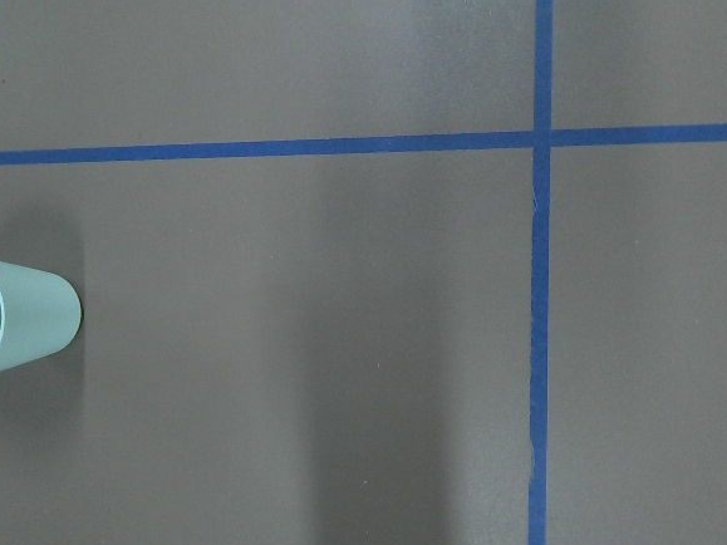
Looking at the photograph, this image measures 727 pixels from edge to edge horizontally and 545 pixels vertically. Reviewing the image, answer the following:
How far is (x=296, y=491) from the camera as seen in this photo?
37.4cm

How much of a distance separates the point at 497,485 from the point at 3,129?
423 millimetres

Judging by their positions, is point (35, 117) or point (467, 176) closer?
point (467, 176)

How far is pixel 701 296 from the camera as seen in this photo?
13.23 inches

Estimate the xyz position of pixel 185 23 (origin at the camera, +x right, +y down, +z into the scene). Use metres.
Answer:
(-0.122, -0.171, 0.395)

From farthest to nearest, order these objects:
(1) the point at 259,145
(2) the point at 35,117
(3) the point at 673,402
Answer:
(2) the point at 35,117 → (1) the point at 259,145 → (3) the point at 673,402

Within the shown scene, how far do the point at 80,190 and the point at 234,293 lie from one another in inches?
5.37

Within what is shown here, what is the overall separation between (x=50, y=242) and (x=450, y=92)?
0.970ft

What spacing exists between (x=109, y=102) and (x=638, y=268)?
36.4 centimetres

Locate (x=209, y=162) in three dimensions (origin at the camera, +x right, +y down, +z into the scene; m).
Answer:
(-0.104, -0.074, 0.390)

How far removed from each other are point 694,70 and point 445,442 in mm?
264

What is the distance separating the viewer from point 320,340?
37.4 centimetres

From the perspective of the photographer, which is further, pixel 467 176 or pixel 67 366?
pixel 67 366

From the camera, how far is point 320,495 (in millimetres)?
371

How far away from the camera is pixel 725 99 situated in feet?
1.103

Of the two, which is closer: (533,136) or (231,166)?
(533,136)

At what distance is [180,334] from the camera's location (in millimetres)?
391

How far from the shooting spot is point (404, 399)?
14.31 inches

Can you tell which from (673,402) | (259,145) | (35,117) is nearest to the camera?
(673,402)

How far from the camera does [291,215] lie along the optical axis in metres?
0.379

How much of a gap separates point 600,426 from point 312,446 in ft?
0.580

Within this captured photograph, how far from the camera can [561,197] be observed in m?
0.350

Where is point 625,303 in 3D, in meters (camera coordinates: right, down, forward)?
(0.154, 0.018, 0.343)
